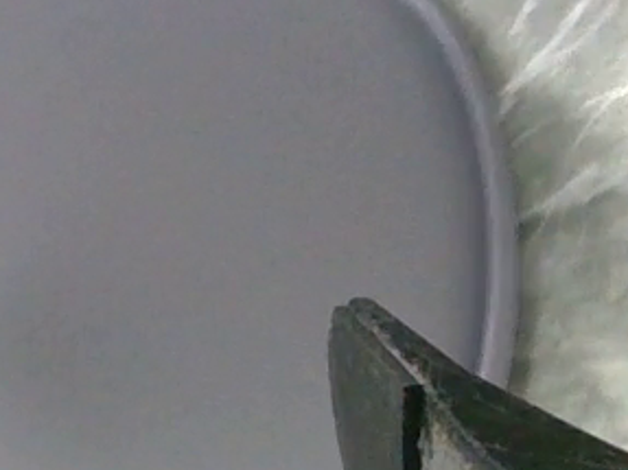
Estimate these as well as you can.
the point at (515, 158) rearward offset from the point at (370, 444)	118 mm
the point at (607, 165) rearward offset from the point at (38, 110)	34 mm
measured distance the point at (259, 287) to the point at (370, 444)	93 mm
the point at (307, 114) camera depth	215 mm
